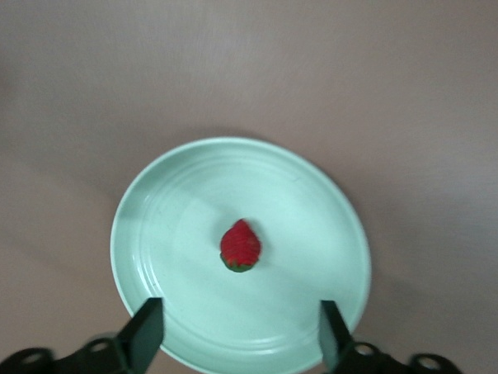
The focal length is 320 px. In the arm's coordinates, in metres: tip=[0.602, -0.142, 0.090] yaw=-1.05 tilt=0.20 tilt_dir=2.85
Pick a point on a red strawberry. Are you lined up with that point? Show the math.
Red strawberry: at (239, 243)
Where the gripper would land: (265, 253)
Offset right in the picture ≈ -0.016 m
Offset up in the picture ≈ 0.017 m
Picture right, in the arm's axes = (cos(yaw), sin(yaw)) = (cos(-1.05), sin(-1.05)) = (0.498, -0.867)
Picture up, in the arm's axes = (-sin(yaw), cos(yaw)) = (0.867, 0.498)
Move = offset right * picture right + offset up * picture up = -0.016 * (0.498, -0.867) + 0.017 * (0.867, 0.498) = (0.007, 0.022) m
Target = tip + move = (0.602, -0.142) + (0.007, 0.022) = (0.609, -0.120) m
Length of the move = sqrt(0.007^2 + 0.022^2) = 0.023 m
Lined up (within 0.02 m)? 0.023 >= 0.02, so no
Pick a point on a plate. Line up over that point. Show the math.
Plate: at (241, 326)
Where the gripper would land: (265, 253)
Offset right in the picture ≈ -0.022 m
Offset up in the picture ≈ -0.067 m
Picture right, in the arm's axes = (cos(yaw), sin(yaw)) = (cos(-1.05), sin(-1.05)) = (0.498, -0.867)
Picture up, in the arm's axes = (-sin(yaw), cos(yaw)) = (0.867, 0.498)
Move = offset right * picture right + offset up * picture up = -0.022 * (0.498, -0.867) + (-0.067) * (0.867, 0.498) = (-0.069, -0.014) m
Target = tip + move = (0.602, -0.142) + (-0.069, -0.014) = (0.533, -0.156) m
Length of the move = sqrt((-0.069)^2 + (-0.014)^2) = 0.070 m
Lined up before moving (within 0.02 m)? 0.070 >= 0.02, so no
